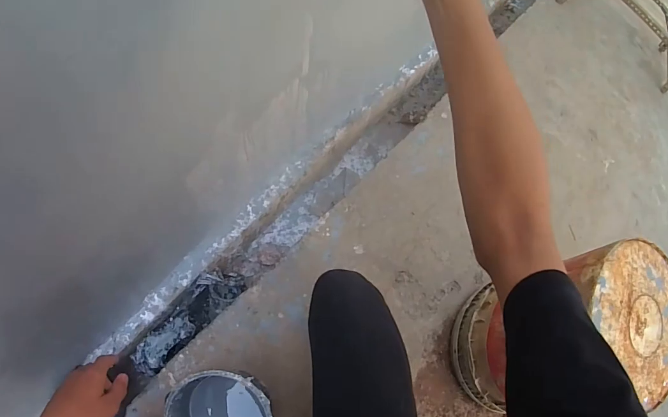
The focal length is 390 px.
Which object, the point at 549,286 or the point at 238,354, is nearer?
the point at 549,286

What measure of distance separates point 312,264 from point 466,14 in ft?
2.177

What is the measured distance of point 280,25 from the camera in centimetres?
52.8

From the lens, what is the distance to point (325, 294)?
2.127 ft

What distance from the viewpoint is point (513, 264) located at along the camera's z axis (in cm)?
27.0

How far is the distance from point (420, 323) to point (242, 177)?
1.642ft

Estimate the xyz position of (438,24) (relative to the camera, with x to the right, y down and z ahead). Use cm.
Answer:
(9.2, -15.7, 30.1)

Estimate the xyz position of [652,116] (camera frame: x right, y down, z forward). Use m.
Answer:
(1.392, -0.418, 1.238)

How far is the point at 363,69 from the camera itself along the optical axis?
0.935m

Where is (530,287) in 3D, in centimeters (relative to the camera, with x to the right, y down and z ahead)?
(14.4, 5.5, 25.4)

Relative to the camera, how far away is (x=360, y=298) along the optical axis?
61.4 cm

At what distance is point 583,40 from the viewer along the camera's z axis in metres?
1.324

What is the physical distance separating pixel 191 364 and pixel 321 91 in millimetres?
655

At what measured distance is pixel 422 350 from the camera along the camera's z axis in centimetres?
81.2

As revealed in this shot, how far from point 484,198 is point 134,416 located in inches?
31.94

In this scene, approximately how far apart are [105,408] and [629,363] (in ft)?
2.106

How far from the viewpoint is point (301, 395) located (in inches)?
29.90

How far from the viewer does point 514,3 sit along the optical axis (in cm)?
157.3

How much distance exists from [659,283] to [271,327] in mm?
750
